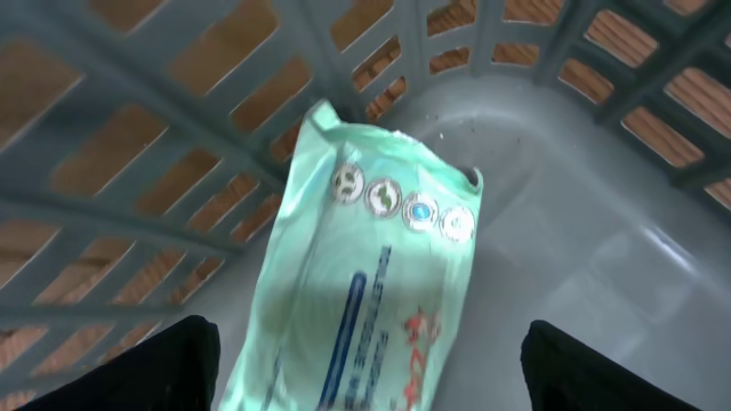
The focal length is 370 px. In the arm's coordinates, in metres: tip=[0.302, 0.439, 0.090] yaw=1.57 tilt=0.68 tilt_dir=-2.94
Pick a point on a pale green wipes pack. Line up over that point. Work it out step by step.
Pale green wipes pack: at (363, 277)
Spot straight below the gripper: (379, 324)
Error right in the image ≈ -0.005 m
Error up in the image ≈ 0.016 m
Image right, in the arm's axes = (cos(yaw), sin(yaw)) = (cos(1.57), sin(1.57)) = (0.001, 1.000)
Image up, in the arm's axes = (-sin(yaw), cos(yaw)) = (-1.000, 0.001)
Move = error right * image right + error up * image up = -0.005 * (0.001, 1.000) + 0.016 * (-1.000, 0.001) = (-0.016, -0.005) m
Target = tip + move = (0.302, 0.439) + (-0.016, -0.005) = (0.286, 0.434) m
Distance to move = sqrt((-0.016)^2 + (-0.005)^2) = 0.017 m
Lined up already (within 0.02 m)? 0.017 < 0.02, so yes
